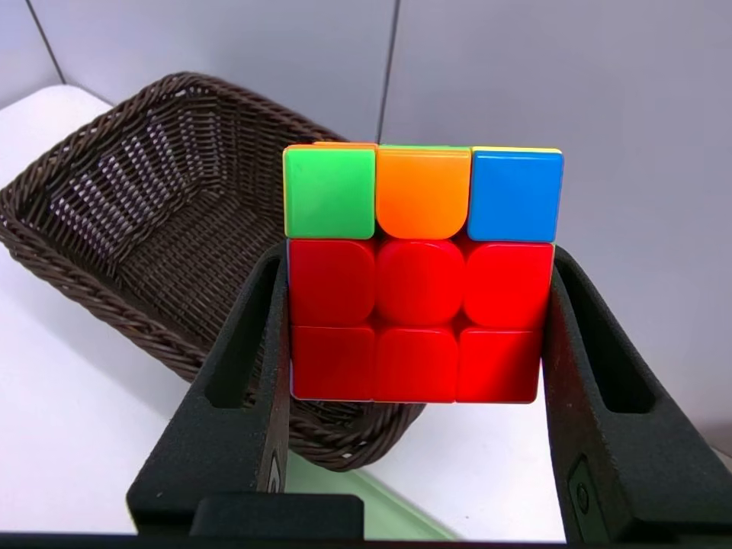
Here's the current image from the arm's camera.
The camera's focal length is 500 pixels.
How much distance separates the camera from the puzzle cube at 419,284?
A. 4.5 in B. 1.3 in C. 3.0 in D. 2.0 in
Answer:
A. 4.5 in
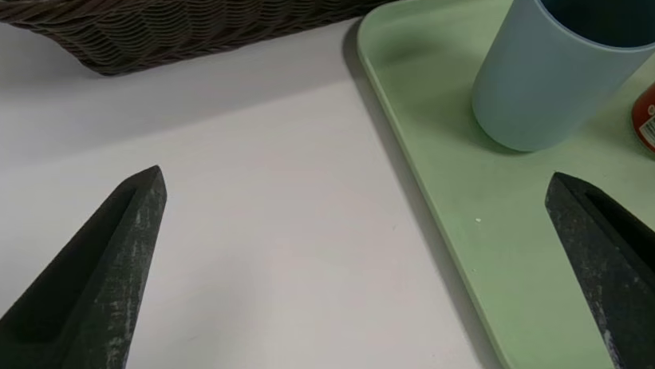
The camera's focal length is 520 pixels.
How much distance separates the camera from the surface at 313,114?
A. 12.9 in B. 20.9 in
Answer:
A. 12.9 in
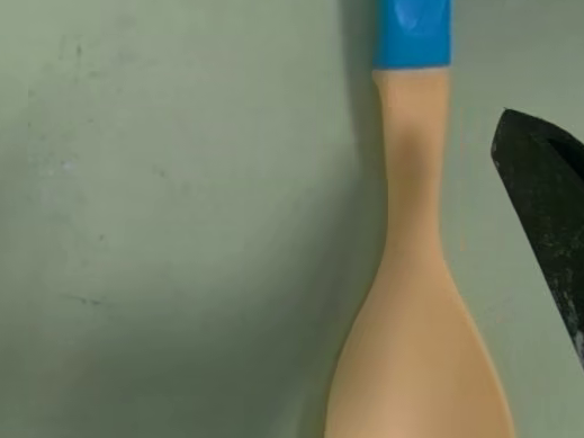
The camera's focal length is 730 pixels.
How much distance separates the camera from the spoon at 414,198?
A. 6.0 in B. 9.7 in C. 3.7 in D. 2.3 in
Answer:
A. 6.0 in
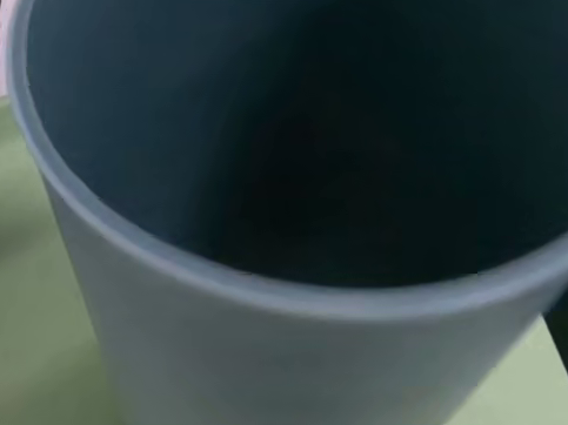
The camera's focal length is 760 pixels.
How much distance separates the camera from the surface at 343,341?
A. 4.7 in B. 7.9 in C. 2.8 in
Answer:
C. 2.8 in
